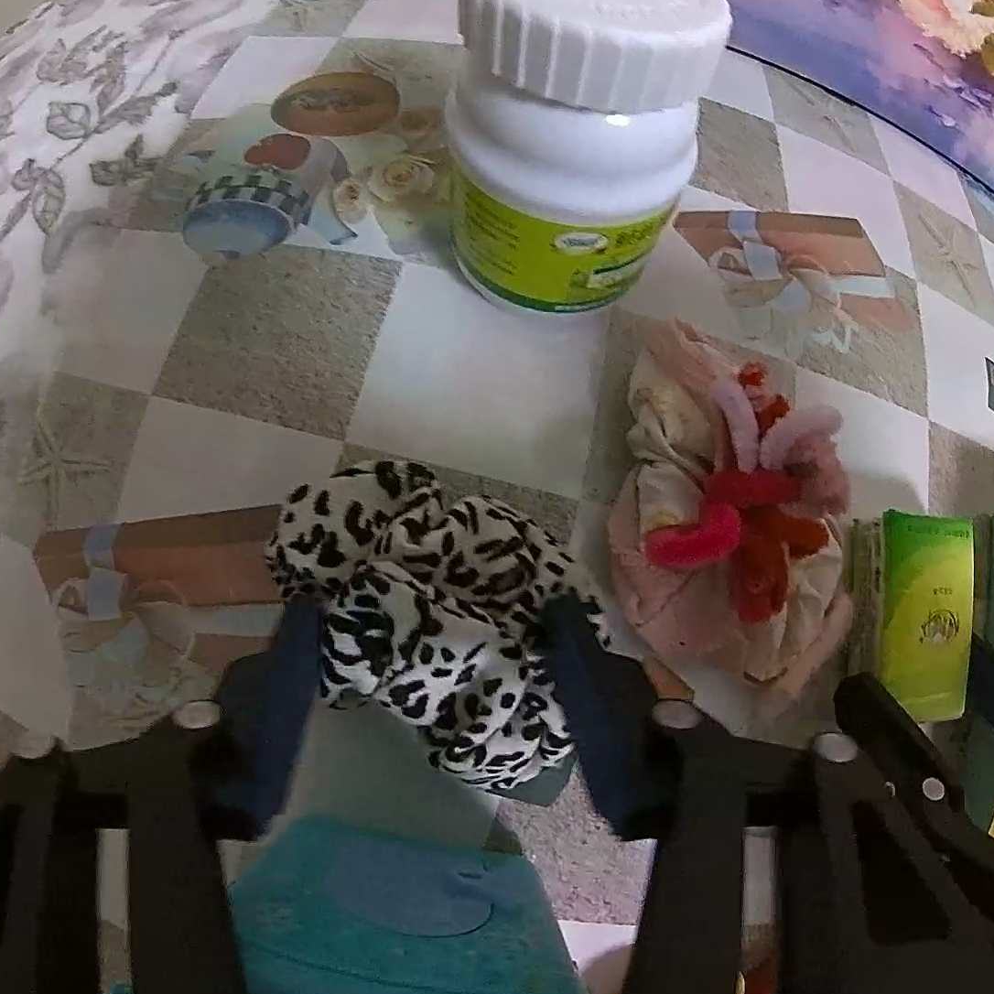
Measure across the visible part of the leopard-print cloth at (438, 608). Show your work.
Physical span ≈ 5.1 cm
Edges: (386, 709), (496, 499)
Apparent span = √((496 - 386)² + (709 - 499)²) = 237 px
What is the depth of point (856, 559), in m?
0.134
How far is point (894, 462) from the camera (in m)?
0.143
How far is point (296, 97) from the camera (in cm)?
19.1
